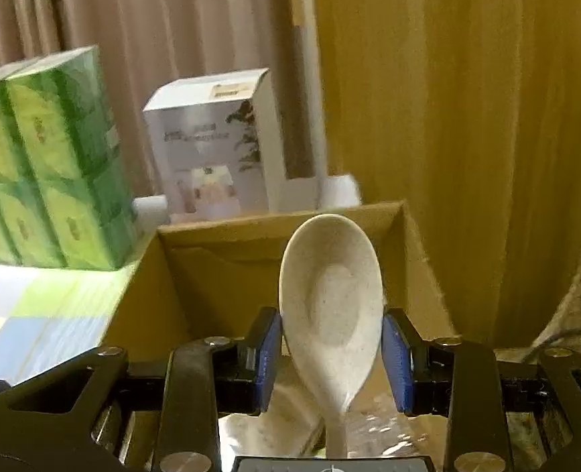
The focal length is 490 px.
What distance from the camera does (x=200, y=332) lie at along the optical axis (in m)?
0.474

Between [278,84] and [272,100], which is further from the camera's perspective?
[278,84]

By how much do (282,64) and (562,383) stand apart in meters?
1.482

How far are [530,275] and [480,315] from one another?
0.401 feet

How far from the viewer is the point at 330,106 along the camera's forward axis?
0.697 m

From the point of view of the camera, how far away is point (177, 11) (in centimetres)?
136.4

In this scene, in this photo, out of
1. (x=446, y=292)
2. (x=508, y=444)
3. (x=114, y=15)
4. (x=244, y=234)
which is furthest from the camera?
(x=114, y=15)

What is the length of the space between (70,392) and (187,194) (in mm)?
541

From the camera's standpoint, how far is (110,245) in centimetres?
58.7

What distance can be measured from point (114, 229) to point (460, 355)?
56.1 cm

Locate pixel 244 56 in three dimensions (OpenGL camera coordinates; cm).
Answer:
(-14.2, 52.4, -141.3)

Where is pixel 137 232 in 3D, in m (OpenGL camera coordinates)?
(-0.204, 0.003, -0.649)

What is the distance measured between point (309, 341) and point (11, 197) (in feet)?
1.850

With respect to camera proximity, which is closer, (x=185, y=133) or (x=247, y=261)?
(x=247, y=261)

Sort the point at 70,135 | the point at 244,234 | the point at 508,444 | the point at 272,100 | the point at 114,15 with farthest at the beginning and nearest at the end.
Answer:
the point at 114,15 > the point at 272,100 > the point at 70,135 > the point at 244,234 > the point at 508,444

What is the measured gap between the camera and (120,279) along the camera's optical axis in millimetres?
588

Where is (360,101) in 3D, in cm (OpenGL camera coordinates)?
(9.8, 19.0, -69.2)

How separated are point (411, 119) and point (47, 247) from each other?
538mm

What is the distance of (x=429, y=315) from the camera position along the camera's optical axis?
33.1 cm

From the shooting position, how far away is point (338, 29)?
639mm

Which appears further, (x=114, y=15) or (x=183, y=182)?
(x=114, y=15)

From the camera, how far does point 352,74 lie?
0.671 meters

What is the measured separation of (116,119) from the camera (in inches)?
59.66
